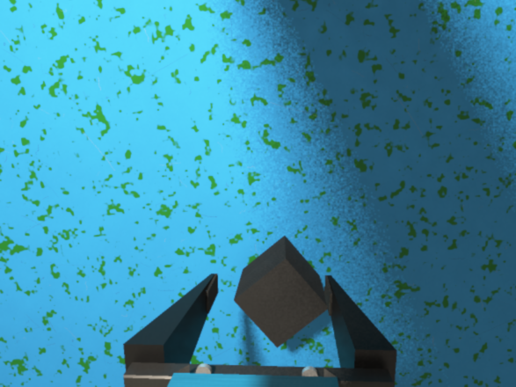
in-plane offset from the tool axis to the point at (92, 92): 129 millimetres left, 115 millimetres up
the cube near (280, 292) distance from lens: 169 millimetres
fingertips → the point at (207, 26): 174 millimetres
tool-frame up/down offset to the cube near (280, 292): 10 millimetres down
